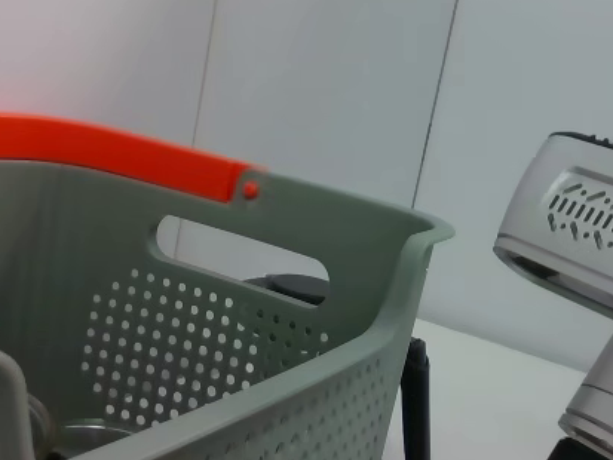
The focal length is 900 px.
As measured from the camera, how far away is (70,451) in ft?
1.564

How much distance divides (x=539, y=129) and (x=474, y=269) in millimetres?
157

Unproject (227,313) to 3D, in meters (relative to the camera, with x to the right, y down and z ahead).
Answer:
(-0.042, 0.045, 0.482)

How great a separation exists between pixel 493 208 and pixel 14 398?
770 mm

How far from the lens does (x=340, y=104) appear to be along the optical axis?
2.638 ft

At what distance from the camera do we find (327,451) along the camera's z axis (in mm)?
331

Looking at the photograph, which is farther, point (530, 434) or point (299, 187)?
point (530, 434)

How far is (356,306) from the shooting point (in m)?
0.444

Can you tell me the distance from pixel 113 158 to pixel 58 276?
2.86 inches

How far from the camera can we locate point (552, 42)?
2.835 feet

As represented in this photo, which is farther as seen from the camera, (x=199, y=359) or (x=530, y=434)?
(x=530, y=434)

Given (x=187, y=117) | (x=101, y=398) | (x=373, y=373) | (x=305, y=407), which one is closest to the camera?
(x=305, y=407)

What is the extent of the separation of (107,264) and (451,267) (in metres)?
0.503

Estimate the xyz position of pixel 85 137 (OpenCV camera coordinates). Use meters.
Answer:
(-0.120, -0.051, 0.502)

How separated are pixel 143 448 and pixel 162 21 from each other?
15.94 inches

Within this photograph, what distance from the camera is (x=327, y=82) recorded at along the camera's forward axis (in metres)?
0.776

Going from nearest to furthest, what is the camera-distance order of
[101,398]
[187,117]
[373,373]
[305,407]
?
1. [305,407]
2. [373,373]
3. [101,398]
4. [187,117]

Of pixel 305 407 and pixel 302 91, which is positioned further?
pixel 302 91

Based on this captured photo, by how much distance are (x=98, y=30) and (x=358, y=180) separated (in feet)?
1.248

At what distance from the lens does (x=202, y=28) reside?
2.018ft

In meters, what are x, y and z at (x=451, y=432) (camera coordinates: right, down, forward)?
(0.106, 0.148, 0.652)

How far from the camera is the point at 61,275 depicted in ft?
1.671

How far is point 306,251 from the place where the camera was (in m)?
0.457
